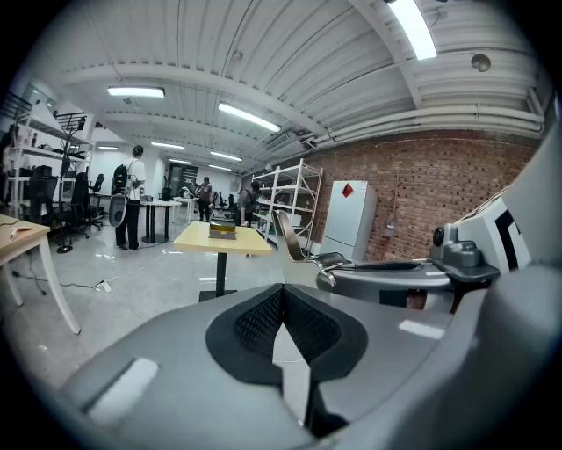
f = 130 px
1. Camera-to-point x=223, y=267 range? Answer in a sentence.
The range from the camera to point x=223, y=267 is 3.26 m.
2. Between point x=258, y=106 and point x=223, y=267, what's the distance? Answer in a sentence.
As the crow flies, point x=258, y=106 to point x=223, y=267 is 9.62 m.
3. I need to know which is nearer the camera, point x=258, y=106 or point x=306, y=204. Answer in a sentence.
For point x=258, y=106 versus point x=306, y=204, closer to the camera is point x=258, y=106.
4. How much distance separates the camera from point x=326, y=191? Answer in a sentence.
From the viewpoint of this photo, point x=326, y=191 is 9.25 m away.
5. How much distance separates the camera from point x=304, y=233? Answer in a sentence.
The distance from the camera to point x=304, y=233 is 10.52 m.
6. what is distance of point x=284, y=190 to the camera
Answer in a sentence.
Point x=284, y=190 lies at roughly 10.87 m from the camera.
